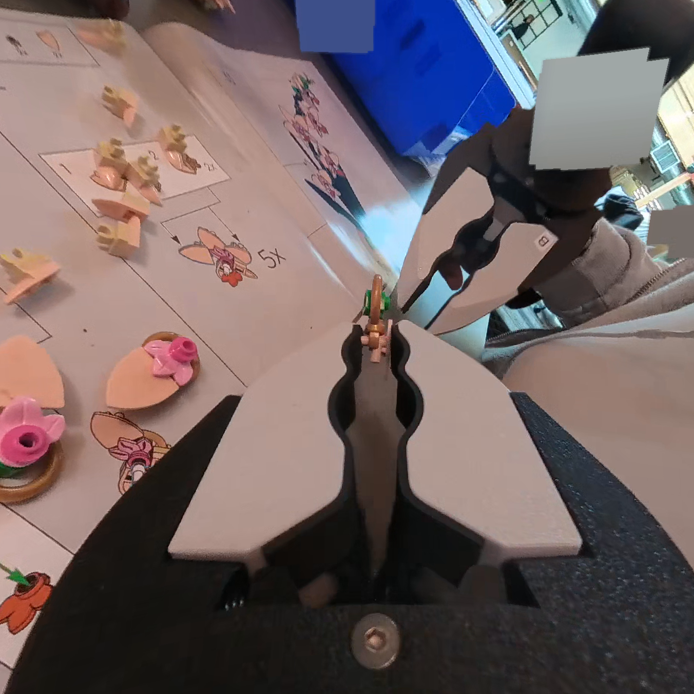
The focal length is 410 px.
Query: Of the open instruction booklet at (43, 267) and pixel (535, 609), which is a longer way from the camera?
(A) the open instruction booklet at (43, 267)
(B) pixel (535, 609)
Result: (A)
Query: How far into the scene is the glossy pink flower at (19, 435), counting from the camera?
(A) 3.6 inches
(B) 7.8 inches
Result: (A)
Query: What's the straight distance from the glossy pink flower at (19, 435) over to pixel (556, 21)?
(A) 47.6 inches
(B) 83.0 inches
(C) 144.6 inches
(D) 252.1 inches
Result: (D)
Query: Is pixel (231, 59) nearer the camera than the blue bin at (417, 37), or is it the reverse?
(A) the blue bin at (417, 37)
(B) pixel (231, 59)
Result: (B)
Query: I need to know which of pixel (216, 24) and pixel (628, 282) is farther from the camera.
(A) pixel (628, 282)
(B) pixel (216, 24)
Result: (A)
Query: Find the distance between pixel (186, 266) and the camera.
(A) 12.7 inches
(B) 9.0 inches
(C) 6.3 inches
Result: (C)
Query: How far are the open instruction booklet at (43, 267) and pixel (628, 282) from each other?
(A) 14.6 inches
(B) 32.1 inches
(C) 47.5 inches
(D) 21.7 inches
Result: (A)
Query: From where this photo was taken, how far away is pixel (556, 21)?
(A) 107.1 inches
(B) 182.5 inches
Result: (B)
